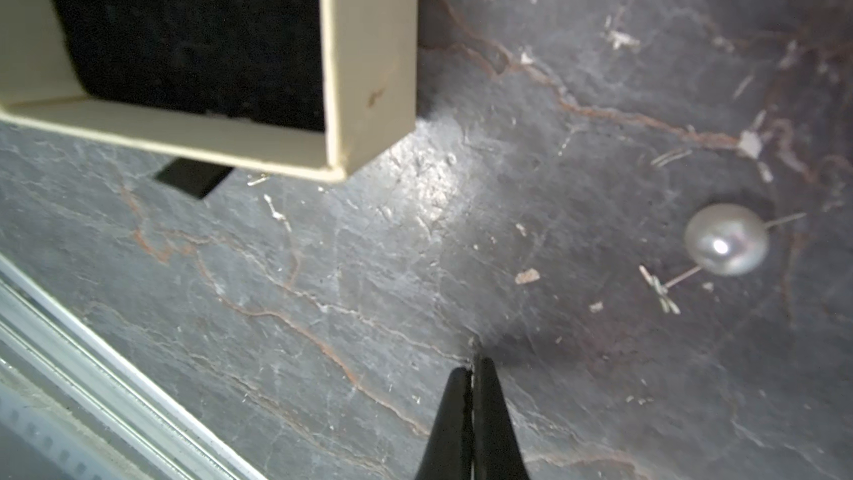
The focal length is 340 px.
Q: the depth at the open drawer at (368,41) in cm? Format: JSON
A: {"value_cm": 5.3}
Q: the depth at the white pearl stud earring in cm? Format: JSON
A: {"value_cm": 6.5}
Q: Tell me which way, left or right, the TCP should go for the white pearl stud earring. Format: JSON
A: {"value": "right"}
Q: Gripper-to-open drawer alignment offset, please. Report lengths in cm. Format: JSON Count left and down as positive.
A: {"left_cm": 1.6, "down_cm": -8.5}
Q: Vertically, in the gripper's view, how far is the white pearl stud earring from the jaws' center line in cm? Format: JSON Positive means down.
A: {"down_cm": -5.3}
